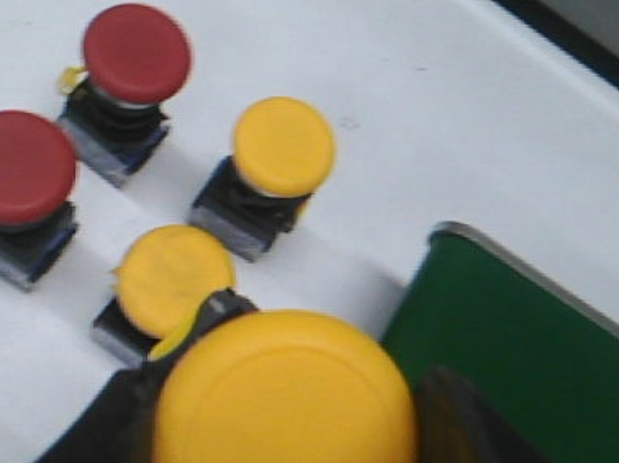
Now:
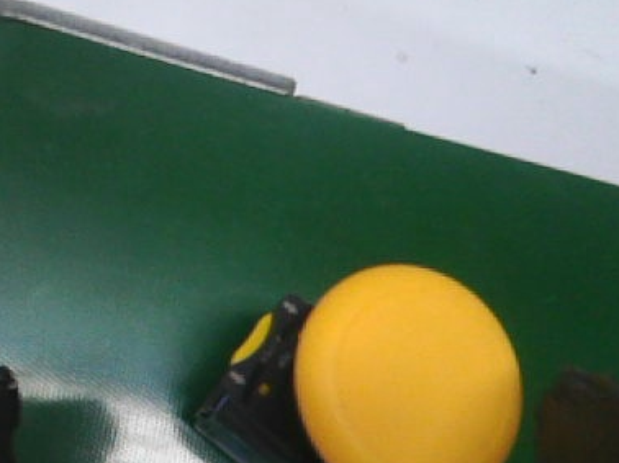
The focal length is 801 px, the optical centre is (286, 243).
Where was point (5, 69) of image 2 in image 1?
[456, 269]
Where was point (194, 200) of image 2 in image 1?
[550, 392]
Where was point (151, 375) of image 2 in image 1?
out of view
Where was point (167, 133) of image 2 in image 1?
[542, 342]
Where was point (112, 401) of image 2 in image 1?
out of view
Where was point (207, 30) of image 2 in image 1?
hidden
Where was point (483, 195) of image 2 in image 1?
out of view
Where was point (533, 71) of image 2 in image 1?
out of view
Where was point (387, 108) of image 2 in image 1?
out of view
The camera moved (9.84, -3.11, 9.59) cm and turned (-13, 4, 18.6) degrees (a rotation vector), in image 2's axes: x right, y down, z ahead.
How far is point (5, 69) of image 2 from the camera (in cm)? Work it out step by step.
Match in image 1: (456, 269)
Lens distortion: small
With the camera's turn undone = (456, 269) rotated by (13, -4, -18.6) degrees = (372, 41)
Disparity in x = 372 - 5 = 367 px
Pixels from centre = 372 - 286 = 86 px
Depth = (focal length × move right - pixels from centre × move ahead) / disparity = (801 × 9.84 - 86 × 9.59) / 367 = (7881.84 - 824.74) / 367 = 7057.1 / 367 = 19.2 cm
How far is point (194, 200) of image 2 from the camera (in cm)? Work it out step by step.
Match in image 1: (550, 392)
Lens distortion: small
With the camera's turn undone = (550, 392) rotated by (13, -4, -18.6) degrees = (493, 130)
Disparity in x = 493 - 194 = 299 px
Pixels from centre = 493 - 286 = 207 px
Depth = (focal length × move right - pixels from centre × move ahead) / disparity = (801 × 9.84 - 207 × 9.59) / 299 = (7881.84 - 1985.13) / 299 = 5896.71 / 299 = 19.7 cm
